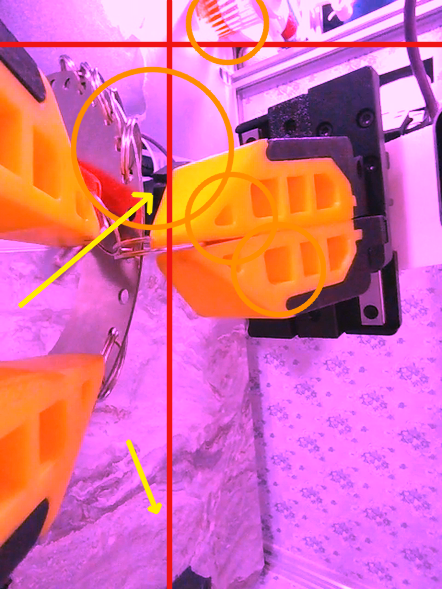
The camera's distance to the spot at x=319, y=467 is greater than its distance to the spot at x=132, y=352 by twenty-six centimetres.
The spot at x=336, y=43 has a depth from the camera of fifty-seven centimetres.
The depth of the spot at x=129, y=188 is eleven centimetres.
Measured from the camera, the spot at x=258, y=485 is seventy-five centimetres away.
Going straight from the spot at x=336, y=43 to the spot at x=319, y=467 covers seventy-seven centimetres.
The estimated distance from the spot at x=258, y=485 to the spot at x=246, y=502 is five centimetres.
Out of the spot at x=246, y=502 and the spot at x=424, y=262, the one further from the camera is the spot at x=246, y=502.
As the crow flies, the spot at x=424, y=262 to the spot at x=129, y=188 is twelve centimetres.
